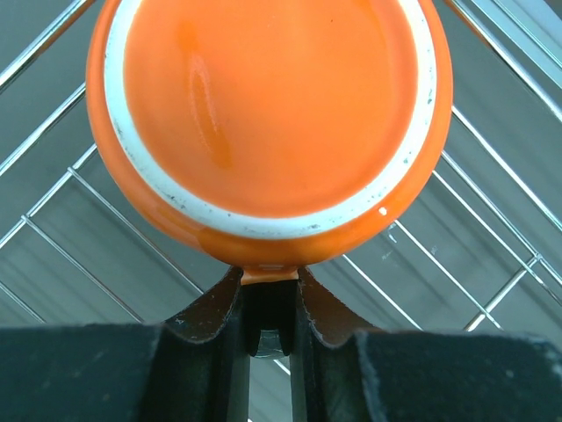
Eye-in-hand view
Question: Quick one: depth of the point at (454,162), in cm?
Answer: 19.7 centimeters

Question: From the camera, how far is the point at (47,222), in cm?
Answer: 18.1 centimeters

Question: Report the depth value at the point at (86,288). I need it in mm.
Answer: 184 millimeters

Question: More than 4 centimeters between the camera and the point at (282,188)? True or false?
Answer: true

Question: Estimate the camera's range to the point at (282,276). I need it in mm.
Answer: 108 millimeters

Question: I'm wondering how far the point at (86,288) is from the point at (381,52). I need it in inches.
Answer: 7.1 inches

